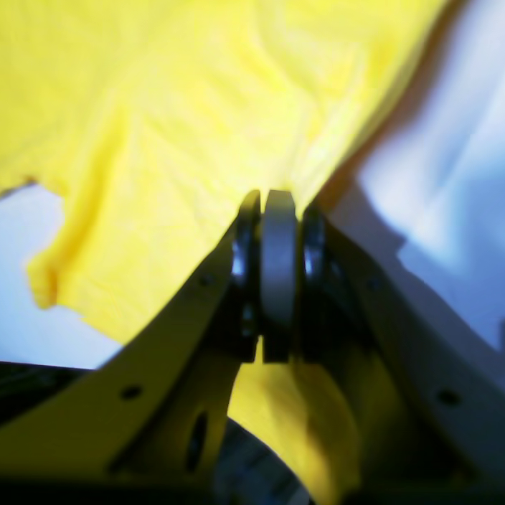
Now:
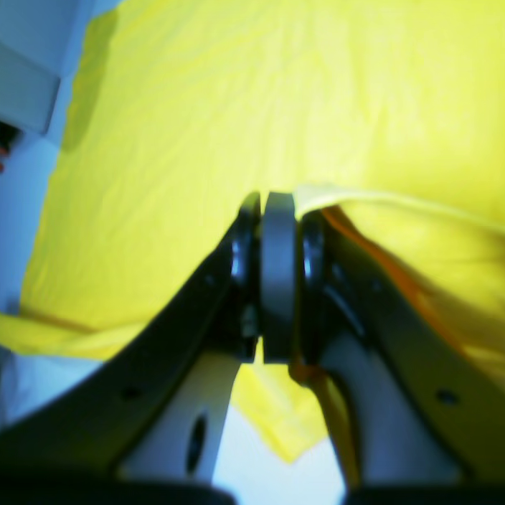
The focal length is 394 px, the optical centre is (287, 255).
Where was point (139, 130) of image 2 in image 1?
out of view
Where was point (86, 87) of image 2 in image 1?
out of view
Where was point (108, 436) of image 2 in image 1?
on the gripper
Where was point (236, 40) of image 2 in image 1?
out of view
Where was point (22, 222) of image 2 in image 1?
out of view
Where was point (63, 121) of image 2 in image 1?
out of view
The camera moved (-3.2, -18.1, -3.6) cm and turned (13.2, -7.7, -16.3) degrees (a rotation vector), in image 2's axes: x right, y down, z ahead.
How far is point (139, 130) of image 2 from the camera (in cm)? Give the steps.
Same point in image 1: out of view, so can't triangulate
Estimated depth ≈ 45.5 cm
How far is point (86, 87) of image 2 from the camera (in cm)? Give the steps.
Same point in image 1: out of view, so can't triangulate
Estimated depth ≈ 57.3 cm
